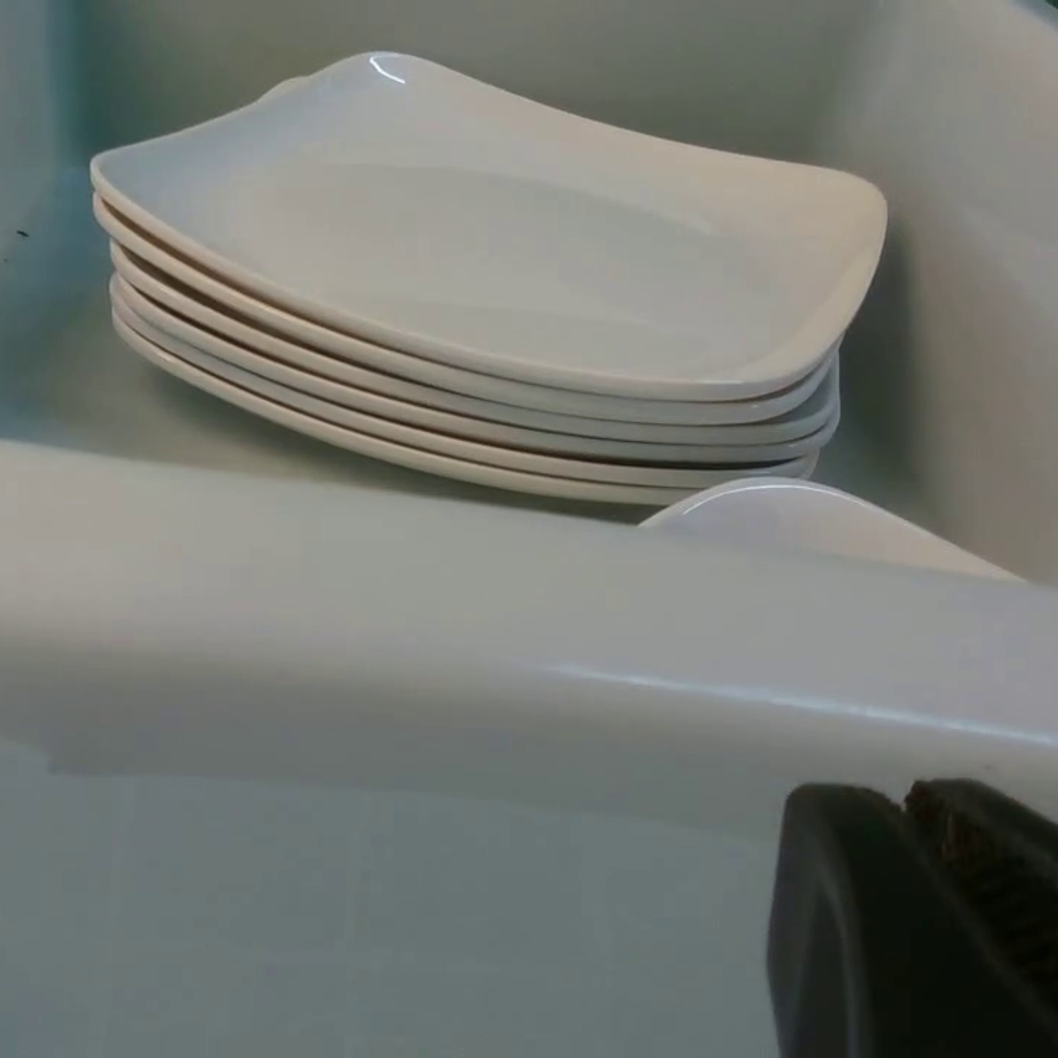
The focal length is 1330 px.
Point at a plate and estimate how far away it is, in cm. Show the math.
Location: (542, 247)
Endpoints: (159, 138), (847, 322)
Apparent size = sqrt((847 - 159)^2 + (322 - 138)^2) = 712 px
Real size: about 24.3 cm
Depth = focal length * real size / apparent size = 1330 * 24.3 / 712 = 45.4 cm
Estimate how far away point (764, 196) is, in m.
0.521
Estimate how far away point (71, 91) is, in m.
0.586
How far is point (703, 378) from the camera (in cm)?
37.8
